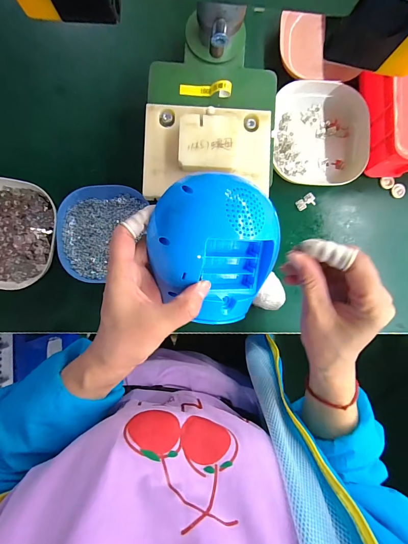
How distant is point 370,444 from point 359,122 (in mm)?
408

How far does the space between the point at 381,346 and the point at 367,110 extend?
1155mm

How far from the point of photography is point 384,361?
1289 millimetres

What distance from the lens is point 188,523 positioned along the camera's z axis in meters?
0.20

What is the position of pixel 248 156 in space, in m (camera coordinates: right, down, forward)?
(0.053, -0.137, 0.362)

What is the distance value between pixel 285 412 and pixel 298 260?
0.17 m

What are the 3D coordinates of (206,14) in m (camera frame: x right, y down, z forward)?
(0.002, -0.172, 0.204)

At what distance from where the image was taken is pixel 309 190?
44.8cm

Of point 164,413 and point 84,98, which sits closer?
point 164,413

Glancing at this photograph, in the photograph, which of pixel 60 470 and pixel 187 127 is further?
pixel 187 127

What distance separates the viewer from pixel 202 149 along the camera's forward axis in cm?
33.9

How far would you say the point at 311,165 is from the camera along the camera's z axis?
0.45 meters

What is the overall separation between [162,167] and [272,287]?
0.20 m

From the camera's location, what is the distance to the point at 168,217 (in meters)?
0.28

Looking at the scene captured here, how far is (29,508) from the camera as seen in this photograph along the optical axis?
200mm

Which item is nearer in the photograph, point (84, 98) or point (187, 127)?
point (187, 127)

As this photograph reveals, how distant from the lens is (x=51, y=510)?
0.20m

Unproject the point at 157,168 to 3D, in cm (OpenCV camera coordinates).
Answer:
(-5.5, -12.2, 35.8)

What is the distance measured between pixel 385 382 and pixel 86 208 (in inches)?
54.67

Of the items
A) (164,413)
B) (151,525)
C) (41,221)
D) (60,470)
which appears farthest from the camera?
(41,221)

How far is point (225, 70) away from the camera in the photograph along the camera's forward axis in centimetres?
38.5

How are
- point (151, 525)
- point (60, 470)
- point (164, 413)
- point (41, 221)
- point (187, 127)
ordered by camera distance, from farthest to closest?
point (41, 221)
point (187, 127)
point (164, 413)
point (60, 470)
point (151, 525)

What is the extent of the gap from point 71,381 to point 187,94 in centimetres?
35.5
